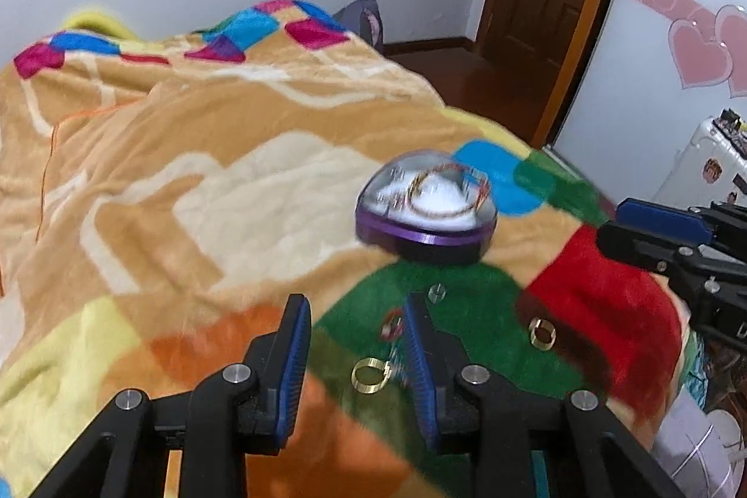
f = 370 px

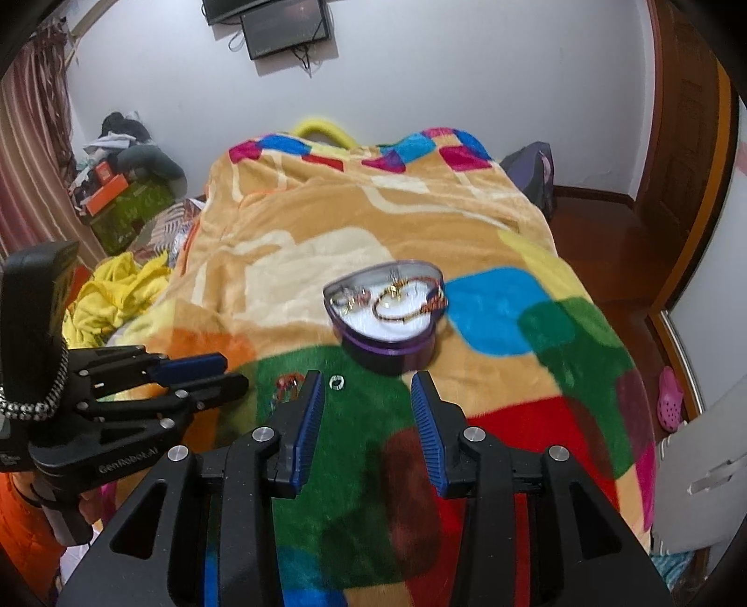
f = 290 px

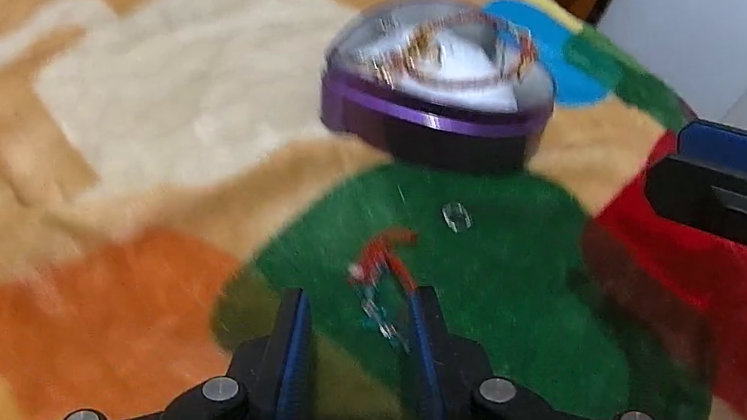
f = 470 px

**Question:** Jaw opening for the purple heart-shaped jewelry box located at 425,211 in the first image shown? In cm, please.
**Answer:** 9.8

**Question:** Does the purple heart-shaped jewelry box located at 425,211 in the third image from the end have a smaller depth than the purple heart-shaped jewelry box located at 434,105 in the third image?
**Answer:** No

